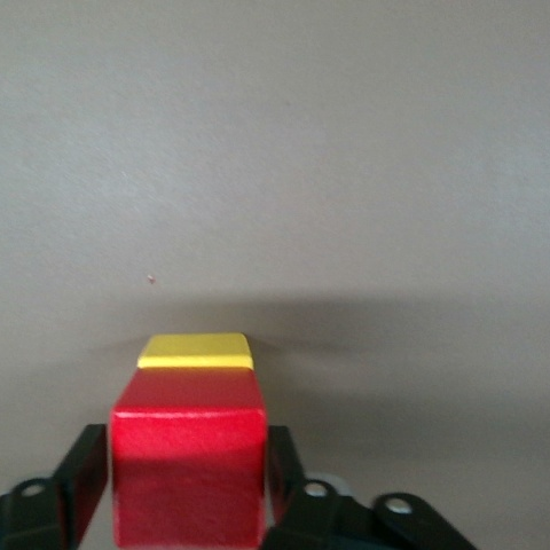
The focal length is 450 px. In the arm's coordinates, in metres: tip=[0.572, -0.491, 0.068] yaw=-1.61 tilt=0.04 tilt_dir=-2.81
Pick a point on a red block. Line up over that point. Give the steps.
Red block: at (189, 426)
Spot straight below the gripper: (186, 447)
Error right in the picture ≈ 0.002 m
Error up in the picture ≈ 0.019 m
Picture right, in the arm's axes = (cos(yaw), sin(yaw)) = (cos(-1.61), sin(-1.61)) = (-0.039, -0.999)
Picture up, in the arm's axes = (-sin(yaw), cos(yaw)) = (0.999, -0.039)
Move = error right × picture right + error up × picture up = 0.002 × (-0.039, -0.999) + 0.019 × (0.999, -0.039) = (0.019, -0.003) m
New position = tip + move = (0.572, -0.491) + (0.019, -0.003) = (0.591, -0.494) m
Distance to move = √(0.019² + (-0.003)²) = 0.019 m
Already lined up (within 0.02 m)? 0.019 < 0.02, so yes
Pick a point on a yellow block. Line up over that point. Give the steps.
Yellow block: at (225, 348)
Spot straight below the gripper: (186, 447)
Error right in the picture ≈ 0.016 m
Error up in the picture ≈ 0.026 m
Picture right, in the arm's axes = (cos(yaw), sin(yaw)) = (cos(-1.61), sin(-1.61)) = (-0.039, -0.999)
Picture up, in the arm's axes = (-sin(yaw), cos(yaw)) = (0.999, -0.039)
Move = error right × picture right + error up × picture up = 0.016 × (-0.039, -0.999) + 0.026 × (0.999, -0.039) = (0.025, -0.017) m
New position = tip + move = (0.572, -0.491) + (0.025, -0.017) = (0.597, -0.508) m
Distance to move = √(0.025² + (-0.017)²) = 0.030 m
Already lined up (within 0.02 m)? 0.030 ≥ 0.02, so no
